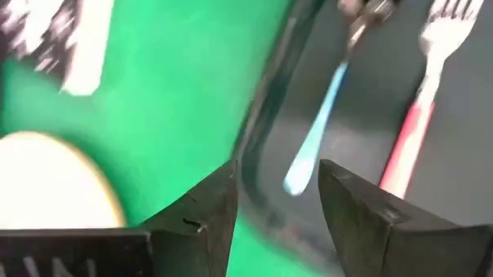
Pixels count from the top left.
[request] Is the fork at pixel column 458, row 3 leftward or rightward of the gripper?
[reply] Right.
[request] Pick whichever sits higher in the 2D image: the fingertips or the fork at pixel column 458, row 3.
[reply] The fork at pixel column 458, row 3.
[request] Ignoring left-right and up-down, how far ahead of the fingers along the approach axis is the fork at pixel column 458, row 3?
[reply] Roughly 94 mm.
